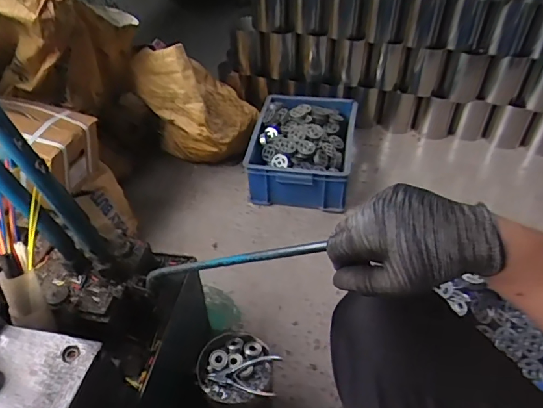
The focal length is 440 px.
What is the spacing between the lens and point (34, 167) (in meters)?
0.54

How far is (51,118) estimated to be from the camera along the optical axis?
3.468 ft

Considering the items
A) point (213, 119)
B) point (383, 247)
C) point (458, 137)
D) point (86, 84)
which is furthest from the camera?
point (458, 137)

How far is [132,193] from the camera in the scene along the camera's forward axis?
1.27m

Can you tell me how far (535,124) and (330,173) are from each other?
2.705 ft

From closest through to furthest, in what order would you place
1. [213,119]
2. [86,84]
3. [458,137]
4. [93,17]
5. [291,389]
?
[291,389] < [93,17] < [86,84] < [213,119] < [458,137]

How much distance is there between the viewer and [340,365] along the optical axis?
0.52 m

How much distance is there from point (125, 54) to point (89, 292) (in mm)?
753

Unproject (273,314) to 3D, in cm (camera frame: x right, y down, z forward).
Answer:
(0.6, 27.1, 109.1)

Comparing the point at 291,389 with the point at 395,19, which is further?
the point at 395,19

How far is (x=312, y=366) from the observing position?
98.1cm

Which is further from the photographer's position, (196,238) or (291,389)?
(196,238)

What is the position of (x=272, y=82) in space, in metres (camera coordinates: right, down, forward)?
(0.003, -0.433, 1.580)

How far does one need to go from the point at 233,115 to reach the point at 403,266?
47.06 inches

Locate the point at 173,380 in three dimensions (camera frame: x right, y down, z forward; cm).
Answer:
(-19.1, 34.1, 86.1)

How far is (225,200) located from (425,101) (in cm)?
80.0

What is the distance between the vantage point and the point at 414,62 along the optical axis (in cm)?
158.9

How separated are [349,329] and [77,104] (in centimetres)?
103.7

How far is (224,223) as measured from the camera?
4.317 feet

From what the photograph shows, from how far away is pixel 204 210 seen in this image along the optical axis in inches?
53.34

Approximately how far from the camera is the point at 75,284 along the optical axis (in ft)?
2.26

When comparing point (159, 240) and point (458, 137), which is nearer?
point (159, 240)

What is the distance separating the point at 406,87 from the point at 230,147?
0.76 metres
